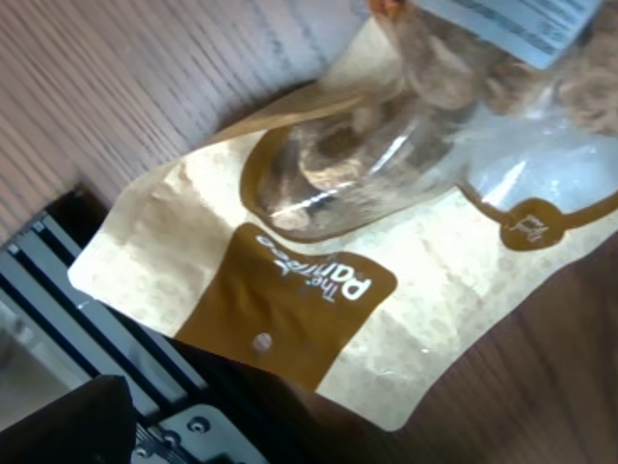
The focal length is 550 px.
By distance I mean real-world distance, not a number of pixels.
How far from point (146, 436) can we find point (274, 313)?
10.7cm

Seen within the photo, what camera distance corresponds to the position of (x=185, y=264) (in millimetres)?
198

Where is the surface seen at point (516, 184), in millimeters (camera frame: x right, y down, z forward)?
(73, -17, 186)

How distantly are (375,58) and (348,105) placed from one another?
0.021 metres

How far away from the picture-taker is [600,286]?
203 millimetres

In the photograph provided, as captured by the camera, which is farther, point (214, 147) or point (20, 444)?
point (214, 147)

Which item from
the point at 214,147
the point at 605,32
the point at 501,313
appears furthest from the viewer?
the point at 501,313

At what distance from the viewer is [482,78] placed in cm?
13.4

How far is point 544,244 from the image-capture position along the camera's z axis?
0.198 meters

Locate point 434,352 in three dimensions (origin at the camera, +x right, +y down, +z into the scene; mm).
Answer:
(54, 52, 234)

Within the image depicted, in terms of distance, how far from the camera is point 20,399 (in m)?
1.533

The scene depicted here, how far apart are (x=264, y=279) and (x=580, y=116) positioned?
129 mm

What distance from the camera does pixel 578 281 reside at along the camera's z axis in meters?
0.204

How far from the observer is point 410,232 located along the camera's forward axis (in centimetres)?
20.5

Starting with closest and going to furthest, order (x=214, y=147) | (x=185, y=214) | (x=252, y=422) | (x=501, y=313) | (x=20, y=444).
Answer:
(x=20, y=444) → (x=214, y=147) → (x=185, y=214) → (x=501, y=313) → (x=252, y=422)

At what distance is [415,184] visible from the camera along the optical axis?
16.8 centimetres

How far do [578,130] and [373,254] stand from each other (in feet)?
0.289

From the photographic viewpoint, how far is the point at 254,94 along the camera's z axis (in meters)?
0.203

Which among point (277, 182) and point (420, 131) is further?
point (277, 182)

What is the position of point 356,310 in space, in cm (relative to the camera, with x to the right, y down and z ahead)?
(2.1, 3.3, 23.0)

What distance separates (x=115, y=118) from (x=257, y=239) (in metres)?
0.077

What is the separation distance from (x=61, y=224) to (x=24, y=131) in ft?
0.142
